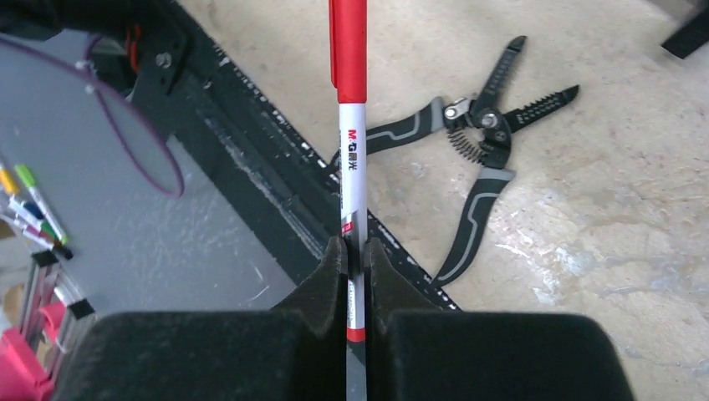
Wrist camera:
> Which is nearest the camera out of point (99, 57) and point (568, 164)?
point (568, 164)
> How far back from point (665, 210) is point (404, 251) along the optical axis in m? Leave out the unit.
0.085
> Which is closer to where the photo was taken from, point (339, 48) or point (310, 246)?
point (339, 48)
> Any idea how far point (99, 57) is from point (310, 246) in m? Leave out the unit.
0.322
> How far off is point (648, 26) from whoever took this picture in m? Leave out the unit.
0.181
> What is the true 3D distance from point (665, 210) to point (339, 48) in m? Leave out the unit.
0.198
